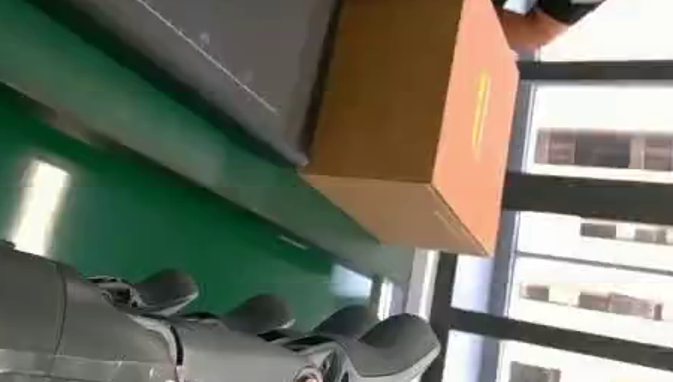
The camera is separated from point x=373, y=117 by 50.3cm.
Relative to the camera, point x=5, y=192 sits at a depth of 31.7cm.
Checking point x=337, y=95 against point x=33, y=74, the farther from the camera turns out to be point x=337, y=95.
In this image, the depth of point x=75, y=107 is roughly 32.6cm.
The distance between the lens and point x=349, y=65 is 51.5cm.
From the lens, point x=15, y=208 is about 32.5cm away.
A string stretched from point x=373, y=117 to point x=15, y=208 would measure 27.2cm.
